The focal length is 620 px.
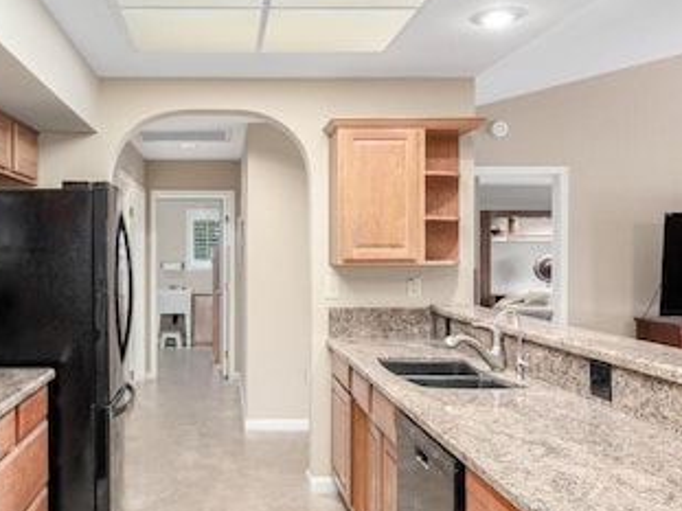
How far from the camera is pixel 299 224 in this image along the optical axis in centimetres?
494

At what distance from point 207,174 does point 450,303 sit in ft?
12.3

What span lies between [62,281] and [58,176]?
1.04 metres

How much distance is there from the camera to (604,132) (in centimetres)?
570

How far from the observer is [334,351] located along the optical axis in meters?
3.46

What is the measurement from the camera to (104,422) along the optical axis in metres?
2.61

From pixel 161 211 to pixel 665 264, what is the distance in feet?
20.2

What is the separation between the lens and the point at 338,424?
3.43m

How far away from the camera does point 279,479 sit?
3.80m

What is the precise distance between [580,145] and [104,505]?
4.73 meters

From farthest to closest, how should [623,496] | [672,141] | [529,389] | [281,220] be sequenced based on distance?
[672,141] > [281,220] > [529,389] > [623,496]

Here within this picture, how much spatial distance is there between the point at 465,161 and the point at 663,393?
2168 millimetres

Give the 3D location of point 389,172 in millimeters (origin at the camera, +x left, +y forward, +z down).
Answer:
(-232, 3540, -460)

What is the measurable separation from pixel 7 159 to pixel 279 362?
2764 millimetres

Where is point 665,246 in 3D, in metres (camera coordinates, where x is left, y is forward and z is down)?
(-2.49, 5.56, -0.07)

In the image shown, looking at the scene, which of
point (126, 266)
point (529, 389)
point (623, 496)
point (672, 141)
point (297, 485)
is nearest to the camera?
point (623, 496)

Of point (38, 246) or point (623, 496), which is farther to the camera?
point (38, 246)

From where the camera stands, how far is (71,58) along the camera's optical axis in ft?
9.04

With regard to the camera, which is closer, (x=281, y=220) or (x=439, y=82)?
(x=439, y=82)

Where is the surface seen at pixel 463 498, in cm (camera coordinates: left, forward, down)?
(-30, 172, 64)

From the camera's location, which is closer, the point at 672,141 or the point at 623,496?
the point at 623,496

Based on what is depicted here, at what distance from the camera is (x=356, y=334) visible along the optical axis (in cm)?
370

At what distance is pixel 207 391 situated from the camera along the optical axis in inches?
236
